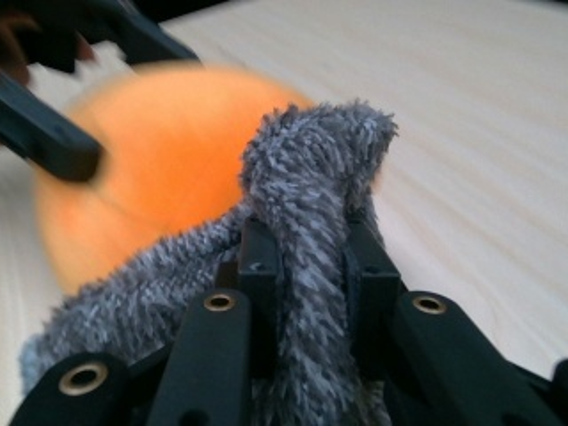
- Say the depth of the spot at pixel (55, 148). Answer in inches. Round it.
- 5in
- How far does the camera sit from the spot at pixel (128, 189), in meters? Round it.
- 0.12m
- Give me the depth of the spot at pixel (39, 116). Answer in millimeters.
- 118mm
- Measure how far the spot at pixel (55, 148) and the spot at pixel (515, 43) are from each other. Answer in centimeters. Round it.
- 40cm
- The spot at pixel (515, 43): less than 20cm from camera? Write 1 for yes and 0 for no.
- 0
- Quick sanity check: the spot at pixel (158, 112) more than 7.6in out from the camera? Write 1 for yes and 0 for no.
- 0
